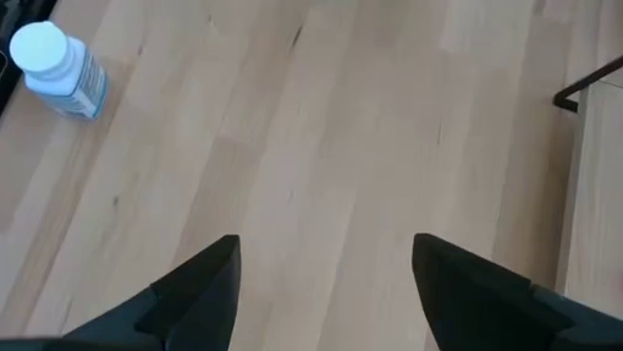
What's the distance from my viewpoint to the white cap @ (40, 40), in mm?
Approx. 292mm
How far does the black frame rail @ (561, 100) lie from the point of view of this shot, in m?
Approx. 0.413m
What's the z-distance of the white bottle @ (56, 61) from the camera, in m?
Approx. 0.290m
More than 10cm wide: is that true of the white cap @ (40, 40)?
No
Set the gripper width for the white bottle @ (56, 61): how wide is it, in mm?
Approx. 52mm
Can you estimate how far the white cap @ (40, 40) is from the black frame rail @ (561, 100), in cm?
Approx. 47.9cm
